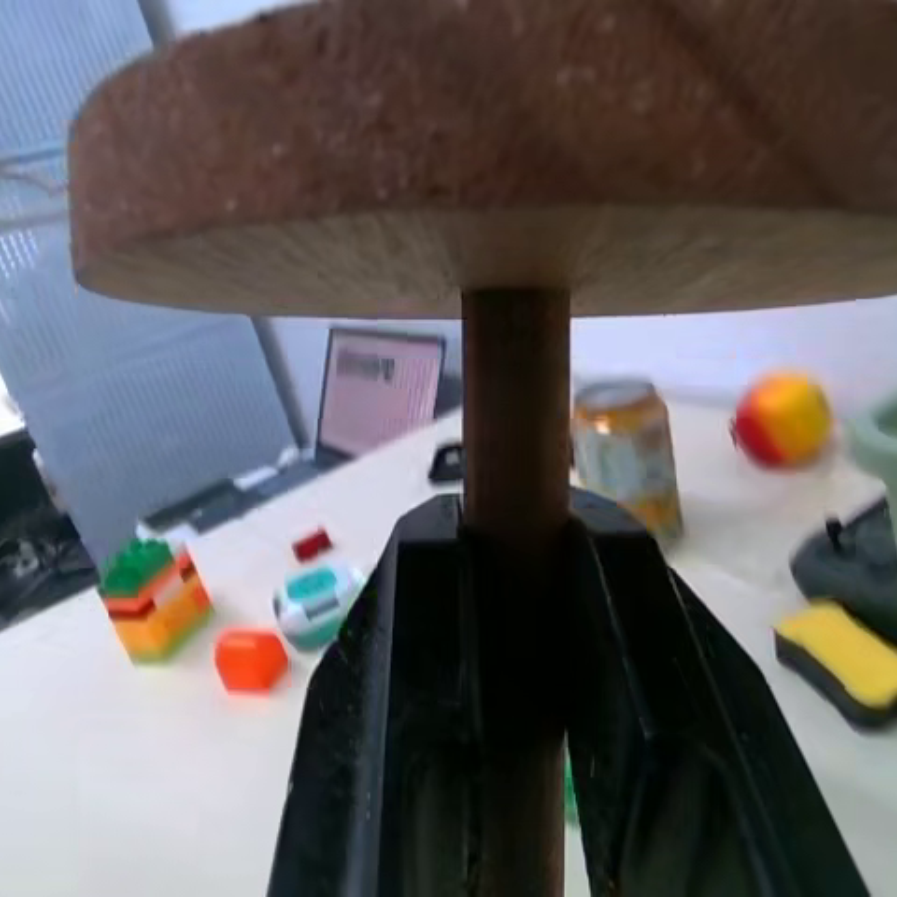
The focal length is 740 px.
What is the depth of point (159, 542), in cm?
58.8
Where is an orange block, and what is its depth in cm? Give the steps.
Pixel: (247, 654)
Edge pixels: (215, 659), (286, 659)
Span in pixels = 286 - 215 = 71 px
Real span: about 4.8 cm
Distance from the camera = focal length * real span / span in pixels = 740 * 4.8 / 71 = 50.0 cm
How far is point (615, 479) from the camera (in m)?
0.491
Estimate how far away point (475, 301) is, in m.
0.079
